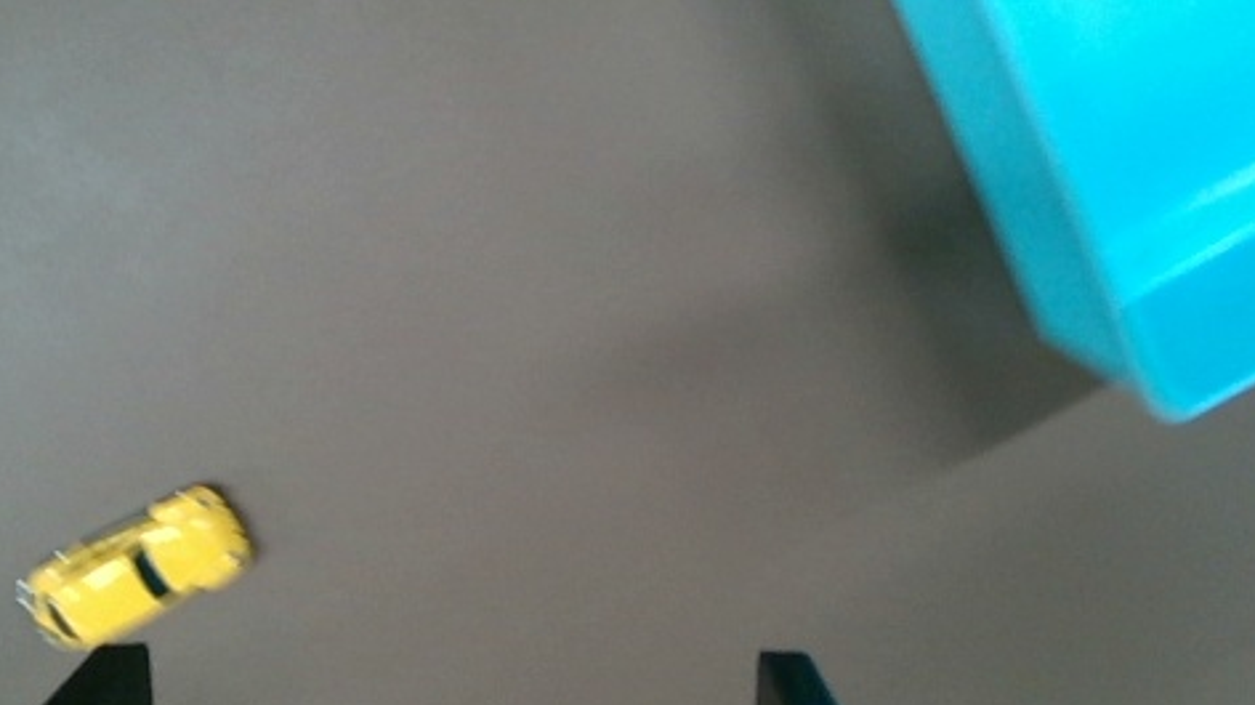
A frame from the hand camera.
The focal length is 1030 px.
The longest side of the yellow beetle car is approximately 112 mm.
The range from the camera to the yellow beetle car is 480 mm.
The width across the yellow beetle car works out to 52 mm.
